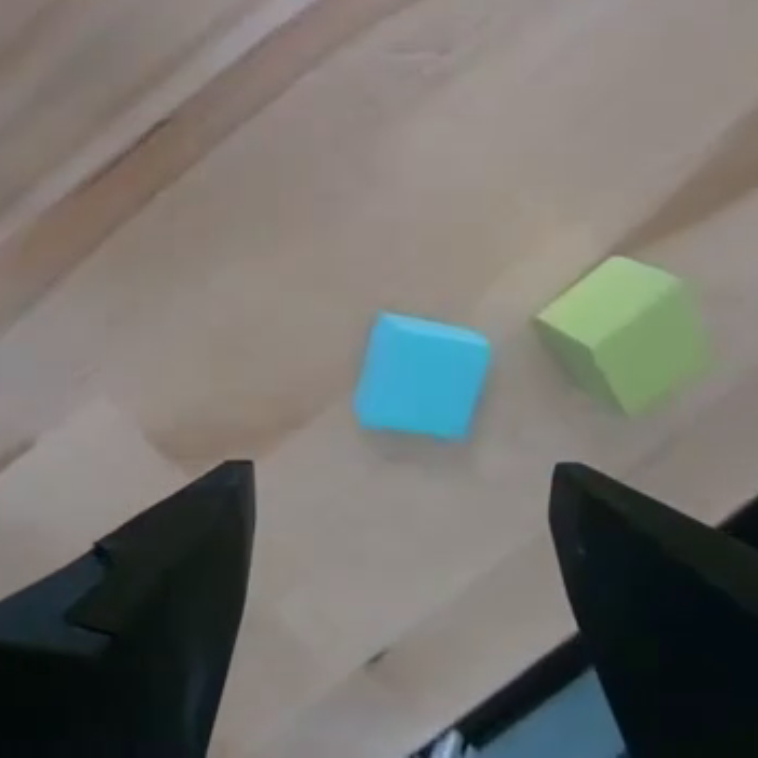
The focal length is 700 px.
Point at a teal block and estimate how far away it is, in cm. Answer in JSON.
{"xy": [424, 374], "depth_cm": 19.9}
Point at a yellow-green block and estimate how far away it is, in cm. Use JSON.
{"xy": [623, 331], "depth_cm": 18.2}
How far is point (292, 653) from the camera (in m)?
0.23
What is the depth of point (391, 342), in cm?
19.3
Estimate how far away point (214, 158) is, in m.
0.17
